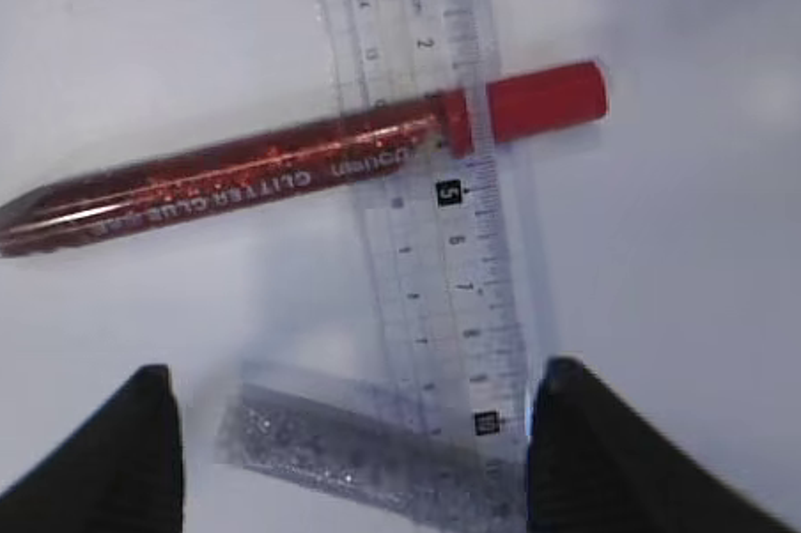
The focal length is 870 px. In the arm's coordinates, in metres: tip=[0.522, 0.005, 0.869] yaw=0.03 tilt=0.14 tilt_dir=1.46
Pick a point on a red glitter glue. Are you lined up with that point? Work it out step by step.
Red glitter glue: at (293, 162)
Spot straight below the gripper: (338, 220)
Offset right in the picture: about -0.010 m
Offset up in the picture: about 0.015 m
Picture right, in the arm's axes = (cos(yaw), sin(yaw)) = (cos(0.03), sin(0.03)) = (1.000, 0.030)
Picture up, in the arm's axes = (-sin(yaw), cos(yaw)) = (-0.030, 1.000)
Move = offset right * picture right + offset up * picture up = -0.010 * (1.000, 0.030) + 0.015 * (-0.030, 1.000) = (-0.010, 0.015) m
Goal = tip + move = (0.522, 0.005) + (-0.010, 0.015) = (0.512, 0.020) m
Distance to move = sqrt((-0.010)^2 + 0.015^2) = 0.018 m
Lined up (within 0.02 m)? 0.018 < 0.02, so yes
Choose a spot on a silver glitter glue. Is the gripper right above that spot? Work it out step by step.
Silver glitter glue: at (365, 459)
Spot straight below the gripper: (338, 220)
Offset right in the picture: about 0.005 m
Offset up in the picture: about -0.050 m
Picture right, in the arm's axes = (cos(yaw), sin(yaw)) = (cos(0.03), sin(0.03)) = (1.000, 0.030)
Picture up, in the arm's axes = (-sin(yaw), cos(yaw)) = (-0.030, 1.000)
Move = offset right * picture right + offset up * picture up = 0.005 * (1.000, 0.030) + (-0.050) * (-0.030, 1.000) = (0.007, -0.050) m
Goal = tip + move = (0.522, 0.005) + (0.007, -0.050) = (0.529, -0.045) m
Distance to move = sqrt(0.007^2 + (-0.050)^2) = 0.050 m
Lined up (within 0.02 m)? 0.050 >= 0.02, so no
